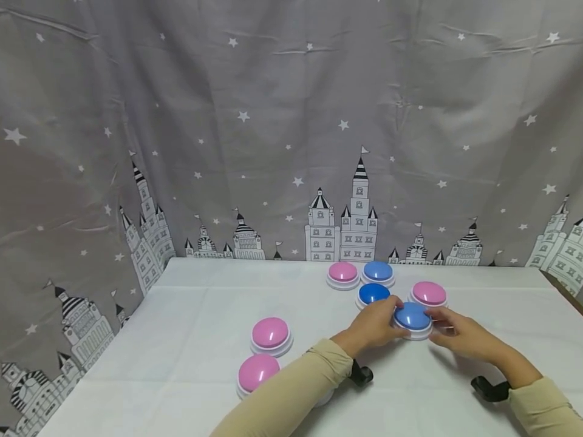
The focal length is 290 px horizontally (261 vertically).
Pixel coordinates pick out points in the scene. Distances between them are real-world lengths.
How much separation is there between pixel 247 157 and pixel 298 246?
0.971ft

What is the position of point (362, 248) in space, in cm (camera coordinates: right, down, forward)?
(19.3, 9.0, 78.4)

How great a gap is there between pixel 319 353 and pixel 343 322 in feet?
0.545

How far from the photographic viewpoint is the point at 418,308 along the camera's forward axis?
60.3 centimetres

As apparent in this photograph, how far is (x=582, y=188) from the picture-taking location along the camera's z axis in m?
0.611

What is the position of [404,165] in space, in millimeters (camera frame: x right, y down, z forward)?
(253, -133, 641)

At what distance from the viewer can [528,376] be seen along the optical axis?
40.7 centimetres

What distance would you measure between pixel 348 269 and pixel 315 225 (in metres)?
0.151

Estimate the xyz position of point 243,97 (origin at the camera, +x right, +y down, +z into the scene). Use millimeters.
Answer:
(-98, -278, 611)

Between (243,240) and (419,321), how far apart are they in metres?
0.484

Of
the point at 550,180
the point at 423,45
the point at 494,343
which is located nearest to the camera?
the point at 494,343

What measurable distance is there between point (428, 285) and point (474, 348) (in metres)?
0.219

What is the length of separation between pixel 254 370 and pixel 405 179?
1.751ft

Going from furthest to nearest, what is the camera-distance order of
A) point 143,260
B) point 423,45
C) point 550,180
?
point 143,260
point 550,180
point 423,45

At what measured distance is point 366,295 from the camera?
0.663 meters

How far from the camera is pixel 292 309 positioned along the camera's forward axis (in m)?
0.654

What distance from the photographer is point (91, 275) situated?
0.571m

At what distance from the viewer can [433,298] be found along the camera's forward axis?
64.5 cm

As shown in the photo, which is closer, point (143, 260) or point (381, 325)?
point (381, 325)

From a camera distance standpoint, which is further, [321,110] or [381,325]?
[321,110]

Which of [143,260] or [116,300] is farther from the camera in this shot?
[143,260]

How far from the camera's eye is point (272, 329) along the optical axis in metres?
0.595

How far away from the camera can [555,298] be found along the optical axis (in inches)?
24.63
